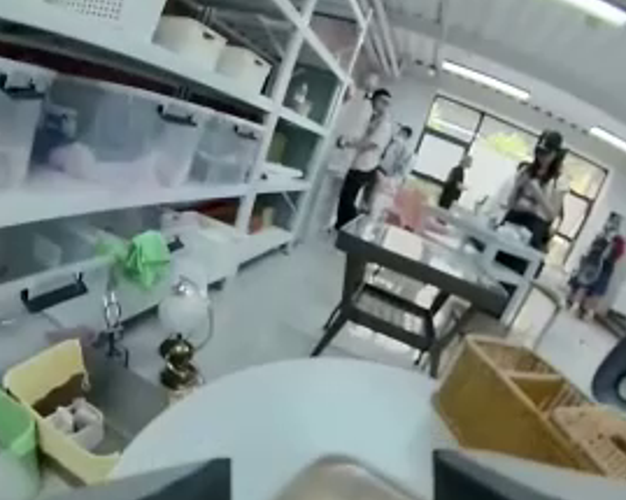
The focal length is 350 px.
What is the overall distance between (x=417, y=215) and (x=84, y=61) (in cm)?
241.5

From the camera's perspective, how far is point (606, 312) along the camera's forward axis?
15.460ft

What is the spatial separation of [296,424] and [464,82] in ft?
19.550

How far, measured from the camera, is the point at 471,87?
4990 millimetres

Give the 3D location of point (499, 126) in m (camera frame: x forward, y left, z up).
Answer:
(4.969, -2.840, 1.958)

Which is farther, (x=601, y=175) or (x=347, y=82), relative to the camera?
(x=601, y=175)

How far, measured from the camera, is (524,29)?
118.70 inches

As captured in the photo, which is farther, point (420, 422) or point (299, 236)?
point (299, 236)

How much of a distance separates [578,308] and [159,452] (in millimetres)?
6081

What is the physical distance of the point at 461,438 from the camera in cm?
31.8

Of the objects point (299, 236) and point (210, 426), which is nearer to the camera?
point (210, 426)

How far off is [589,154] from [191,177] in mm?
5937

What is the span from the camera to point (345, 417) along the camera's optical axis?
32.3cm

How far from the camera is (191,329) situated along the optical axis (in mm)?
1005

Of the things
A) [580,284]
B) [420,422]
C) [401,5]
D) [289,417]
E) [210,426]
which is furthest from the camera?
[580,284]

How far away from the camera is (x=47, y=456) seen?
0.614 m

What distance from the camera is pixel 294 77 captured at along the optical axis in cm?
250.0

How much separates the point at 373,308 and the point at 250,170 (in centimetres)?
87.8

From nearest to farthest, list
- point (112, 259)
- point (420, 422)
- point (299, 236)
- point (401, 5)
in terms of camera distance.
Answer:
point (420, 422), point (112, 259), point (299, 236), point (401, 5)

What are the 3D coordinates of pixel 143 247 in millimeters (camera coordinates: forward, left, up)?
(997, 505, 14)

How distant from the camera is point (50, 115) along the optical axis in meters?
0.913

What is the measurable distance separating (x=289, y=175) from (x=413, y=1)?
281.1cm

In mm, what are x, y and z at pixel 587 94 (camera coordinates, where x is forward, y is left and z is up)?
(3410, -3219, 1943)
